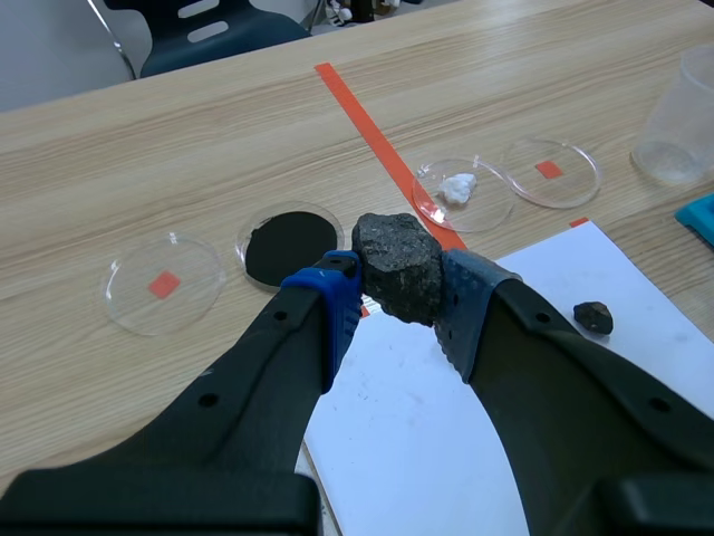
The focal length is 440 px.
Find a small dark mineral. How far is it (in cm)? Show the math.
Location: (399, 256)
Edge pixels: (363, 269), (441, 269)
Apparent size = 441 − 363 = 78 px
Physical size ≈ 2.4 cm
Distance from the camera = focal length × physical size ÷ apparent size = 440 × 2.4 ÷ 78 = 13.5 cm
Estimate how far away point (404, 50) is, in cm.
53.1
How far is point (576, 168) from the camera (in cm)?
41.7
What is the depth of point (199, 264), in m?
0.355
